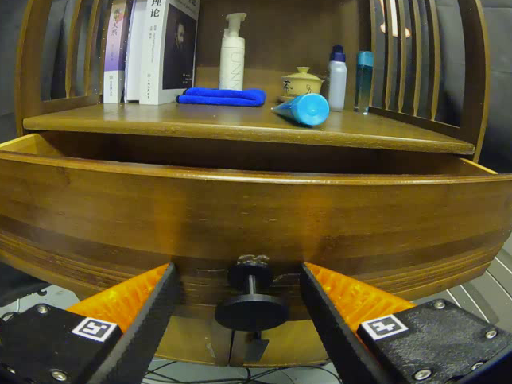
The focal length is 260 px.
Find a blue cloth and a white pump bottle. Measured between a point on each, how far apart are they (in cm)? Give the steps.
Blue cloth: at (250, 98), depth: about 40.7 cm
White pump bottle: at (232, 46), depth: about 43.2 cm
Gap across the image: about 12.5 cm
Depth gap = 43.2 - 40.7 = 2.5 cm
Straight-line distance = sqrt(gap across the image^2 + depth gap^2) = sqrt(12.5^2 + 2.5^2) = 12.7 cm
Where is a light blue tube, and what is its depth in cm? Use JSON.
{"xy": [306, 108], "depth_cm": 22.6}
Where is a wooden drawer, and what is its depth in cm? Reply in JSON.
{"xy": [98, 205], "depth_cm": 13.5}
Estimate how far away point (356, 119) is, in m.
0.348
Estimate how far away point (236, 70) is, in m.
0.447
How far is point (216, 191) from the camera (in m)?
0.128
